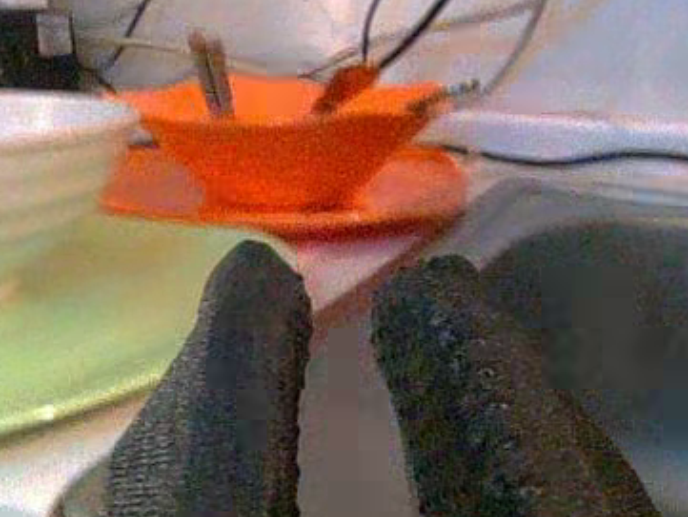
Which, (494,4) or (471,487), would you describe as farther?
(494,4)

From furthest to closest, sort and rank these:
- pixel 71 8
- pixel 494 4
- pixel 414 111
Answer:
pixel 71 8 > pixel 494 4 > pixel 414 111

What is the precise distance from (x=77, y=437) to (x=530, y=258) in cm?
28.6

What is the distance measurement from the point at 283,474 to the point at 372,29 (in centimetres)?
56.3

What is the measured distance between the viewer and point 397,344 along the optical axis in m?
0.09

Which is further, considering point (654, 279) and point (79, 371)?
point (654, 279)

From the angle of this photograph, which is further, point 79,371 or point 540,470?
point 79,371

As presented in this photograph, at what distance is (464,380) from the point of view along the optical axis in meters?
0.07

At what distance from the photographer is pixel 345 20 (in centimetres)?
60.4

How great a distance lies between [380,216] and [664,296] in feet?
0.64

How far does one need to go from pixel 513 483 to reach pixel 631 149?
1.693 ft

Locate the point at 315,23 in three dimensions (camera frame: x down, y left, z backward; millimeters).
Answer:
(-193, 24, -616)

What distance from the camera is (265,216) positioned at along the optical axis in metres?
0.37

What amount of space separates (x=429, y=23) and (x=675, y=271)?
22.0 cm

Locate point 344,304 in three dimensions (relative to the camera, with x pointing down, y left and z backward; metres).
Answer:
(0.018, 0.000, -0.301)

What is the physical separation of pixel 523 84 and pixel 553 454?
1.742 ft

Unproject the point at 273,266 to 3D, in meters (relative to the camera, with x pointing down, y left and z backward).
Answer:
(0.001, 0.009, -0.097)

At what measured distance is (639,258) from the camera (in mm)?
451

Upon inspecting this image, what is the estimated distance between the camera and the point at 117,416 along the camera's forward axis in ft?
0.69

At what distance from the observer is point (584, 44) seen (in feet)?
1.76

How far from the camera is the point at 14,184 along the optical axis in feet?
0.72

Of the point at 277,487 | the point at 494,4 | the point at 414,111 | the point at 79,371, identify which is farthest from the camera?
the point at 494,4

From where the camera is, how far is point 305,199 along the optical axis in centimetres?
41.6
